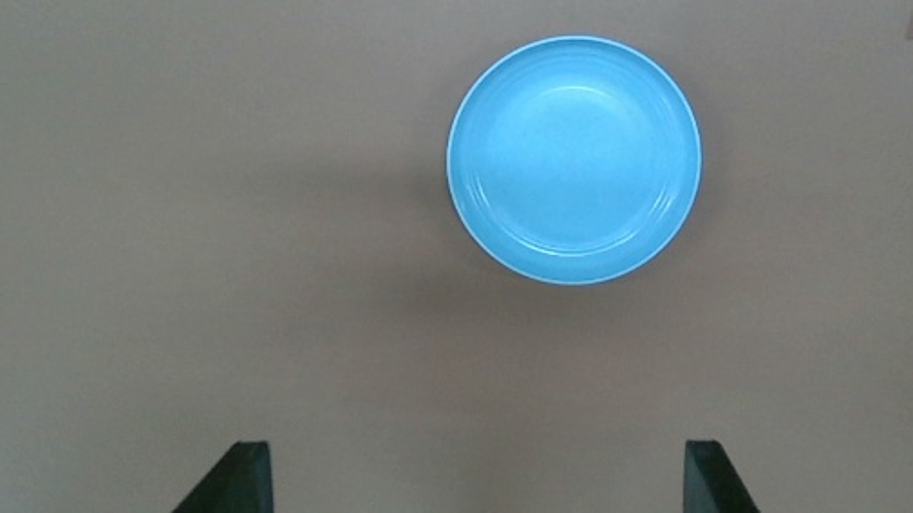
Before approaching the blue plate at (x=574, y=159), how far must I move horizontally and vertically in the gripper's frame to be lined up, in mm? 49 millimetres to the right / 53 millimetres up.
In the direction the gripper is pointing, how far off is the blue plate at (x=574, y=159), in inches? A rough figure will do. 16 inches.
